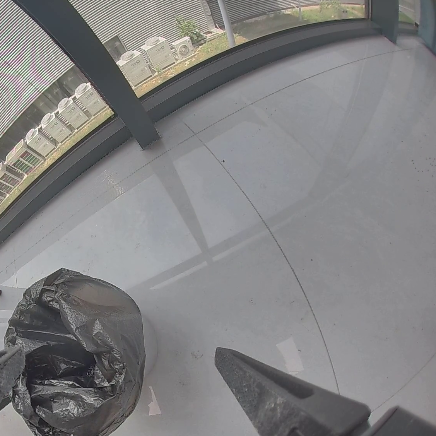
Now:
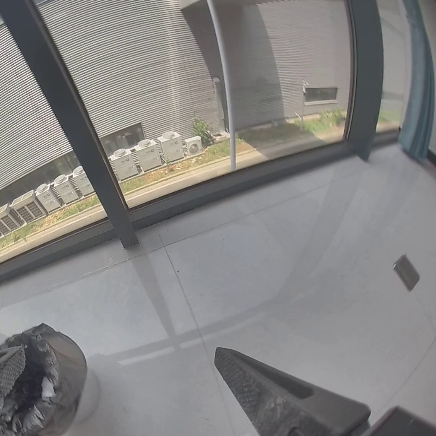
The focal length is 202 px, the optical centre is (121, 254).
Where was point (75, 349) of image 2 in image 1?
[113, 293]
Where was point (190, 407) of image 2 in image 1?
[275, 336]
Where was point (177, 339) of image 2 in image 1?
[243, 249]
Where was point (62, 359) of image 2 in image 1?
[96, 312]
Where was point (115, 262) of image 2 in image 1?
[132, 170]
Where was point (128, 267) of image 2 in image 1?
[154, 171]
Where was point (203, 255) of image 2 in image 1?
[250, 137]
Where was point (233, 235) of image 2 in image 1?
[280, 108]
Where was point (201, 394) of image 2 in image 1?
[286, 317]
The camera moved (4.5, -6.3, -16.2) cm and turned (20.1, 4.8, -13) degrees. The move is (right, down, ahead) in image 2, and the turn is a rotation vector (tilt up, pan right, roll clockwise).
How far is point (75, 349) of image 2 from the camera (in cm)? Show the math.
Match in image 1: (113, 293)
Lens distortion: too large to triangulate
Depth ≈ 43.7 cm
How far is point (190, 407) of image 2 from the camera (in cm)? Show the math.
Match in image 1: (275, 336)
Lens distortion: too large to triangulate
Depth ≈ 41.0 cm
